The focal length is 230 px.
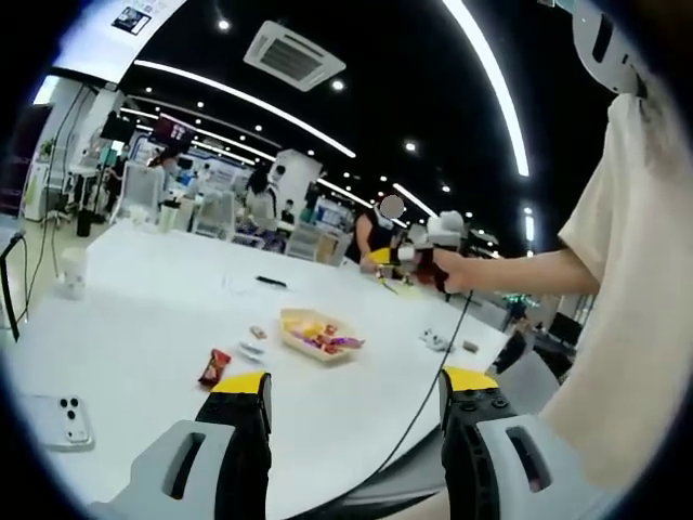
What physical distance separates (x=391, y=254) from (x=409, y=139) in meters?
3.67

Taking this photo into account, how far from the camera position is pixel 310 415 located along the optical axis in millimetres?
298

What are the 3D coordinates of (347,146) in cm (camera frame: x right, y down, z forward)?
(-7.8, -237.4, 419.7)

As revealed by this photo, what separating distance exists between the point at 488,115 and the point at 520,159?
65.6 centimetres

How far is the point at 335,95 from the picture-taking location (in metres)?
2.77

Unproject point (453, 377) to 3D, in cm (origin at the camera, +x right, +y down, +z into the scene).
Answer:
(4.8, 5.3, 9.2)

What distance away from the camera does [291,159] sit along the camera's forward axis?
500.4cm

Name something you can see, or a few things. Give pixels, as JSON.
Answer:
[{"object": "phone", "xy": [65, 420]}]

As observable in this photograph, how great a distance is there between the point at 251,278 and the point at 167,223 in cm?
47.4

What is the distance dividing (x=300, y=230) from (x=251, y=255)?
230.6 cm

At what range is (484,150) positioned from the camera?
2648mm

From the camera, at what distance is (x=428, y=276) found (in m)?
0.45

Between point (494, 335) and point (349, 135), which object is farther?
point (349, 135)

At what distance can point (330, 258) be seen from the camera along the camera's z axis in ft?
13.37

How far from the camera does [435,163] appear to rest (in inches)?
146.57

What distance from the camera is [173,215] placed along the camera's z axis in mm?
730

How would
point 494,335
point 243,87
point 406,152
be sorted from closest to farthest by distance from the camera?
point 494,335 < point 243,87 < point 406,152

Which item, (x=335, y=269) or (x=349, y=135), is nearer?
(x=335, y=269)
